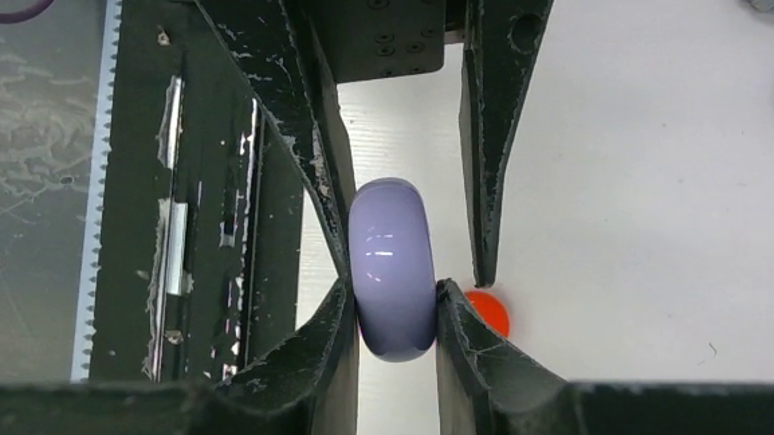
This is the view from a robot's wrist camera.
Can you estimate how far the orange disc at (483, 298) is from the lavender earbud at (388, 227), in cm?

The distance of the lavender earbud at (388, 227) from the orange disc at (483, 298) is about 25.4 cm.

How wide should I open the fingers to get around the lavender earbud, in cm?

A grasp on the lavender earbud requires a jaw opening of about 2.0 cm.

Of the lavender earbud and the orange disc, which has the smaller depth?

Comparing the lavender earbud with the orange disc, the nearer to the camera is the lavender earbud.

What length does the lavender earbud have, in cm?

At full length, the lavender earbud measures close to 4.6 cm.

